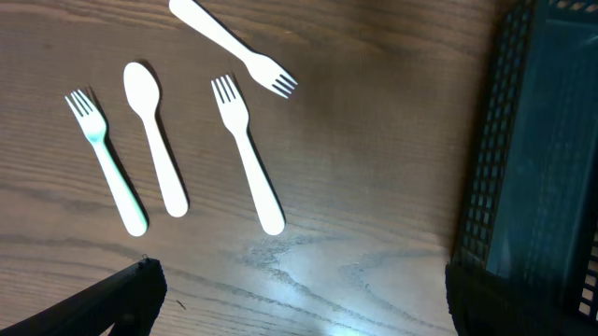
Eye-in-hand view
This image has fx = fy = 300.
### how far is the white spoon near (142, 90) off the gripper centerline, left or right in metres? Count left as positive.
0.162

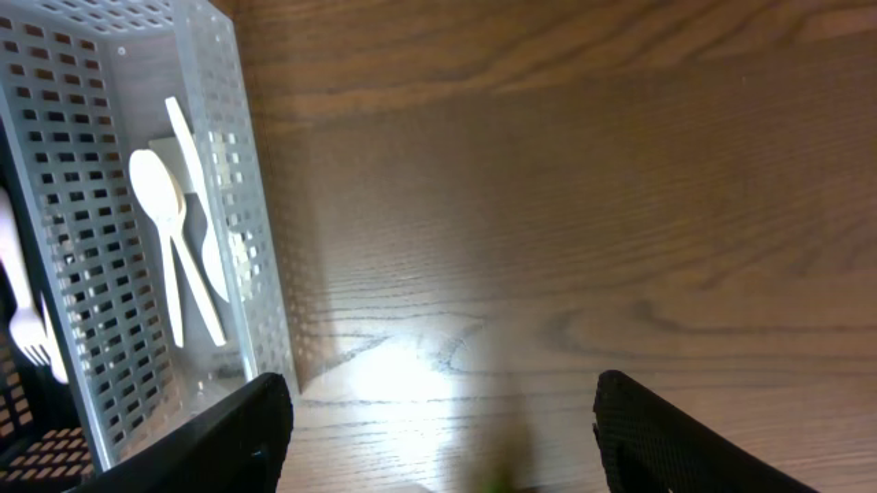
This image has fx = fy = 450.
### how far is the white spoon near (156, 189) off the gripper centerline, left or right in metres? Use signs: + is left.
0.215

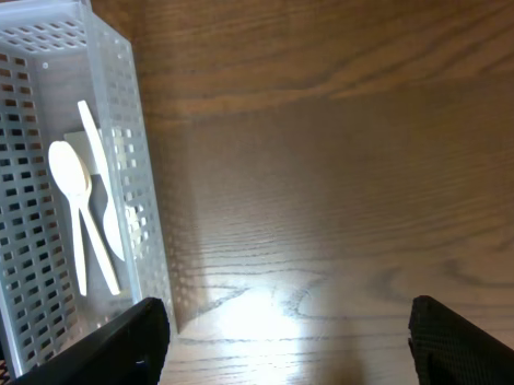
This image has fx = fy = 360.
### how far is the white spoon near (70, 173) off the gripper centerline, left or right in metres? Count left as positive.
0.211

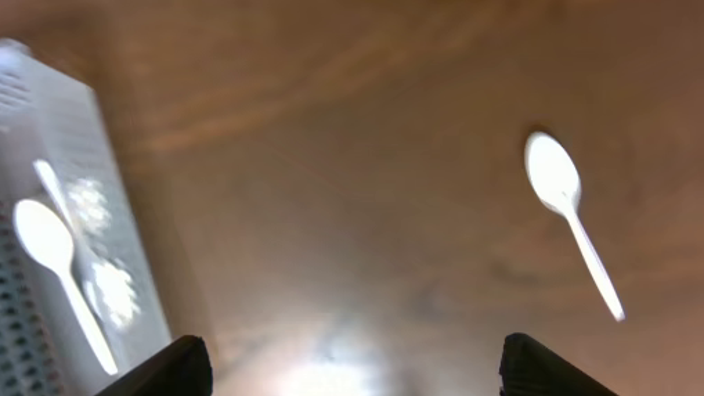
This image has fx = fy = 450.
### how far is the white spoon near (552, 173) off the gripper centerline, left or right in metres? Count left as positive.
-0.171

